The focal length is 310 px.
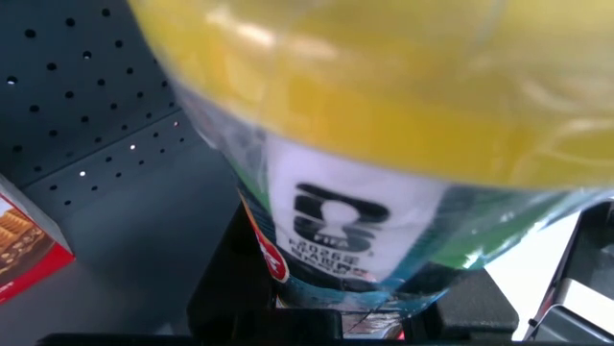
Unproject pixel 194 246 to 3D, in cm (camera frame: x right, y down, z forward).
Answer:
(-11.0, 6.6, 29.8)

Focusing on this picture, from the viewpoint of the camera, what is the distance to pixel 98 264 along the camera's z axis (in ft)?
0.896

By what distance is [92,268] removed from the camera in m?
0.270

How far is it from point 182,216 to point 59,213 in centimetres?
10.7

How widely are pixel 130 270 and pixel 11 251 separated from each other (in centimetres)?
8.3

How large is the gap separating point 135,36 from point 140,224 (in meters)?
0.169

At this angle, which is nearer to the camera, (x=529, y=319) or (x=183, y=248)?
(x=183, y=248)

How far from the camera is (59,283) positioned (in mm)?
258

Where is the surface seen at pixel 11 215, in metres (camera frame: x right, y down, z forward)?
(-0.202, 0.026, 0.210)

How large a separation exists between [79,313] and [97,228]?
0.253ft

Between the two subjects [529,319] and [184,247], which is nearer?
[184,247]

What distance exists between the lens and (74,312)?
24.7 centimetres

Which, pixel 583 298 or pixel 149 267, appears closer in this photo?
pixel 149 267

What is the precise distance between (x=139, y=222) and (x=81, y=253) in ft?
0.172

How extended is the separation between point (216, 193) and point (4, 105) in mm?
178

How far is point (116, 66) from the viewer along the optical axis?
0.850ft

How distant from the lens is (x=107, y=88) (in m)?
0.264

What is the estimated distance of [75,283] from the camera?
260 mm

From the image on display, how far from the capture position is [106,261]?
0.906ft

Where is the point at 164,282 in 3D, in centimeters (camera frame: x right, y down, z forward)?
(-12.8, 9.2, 27.5)

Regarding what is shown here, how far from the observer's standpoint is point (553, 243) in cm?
55.5
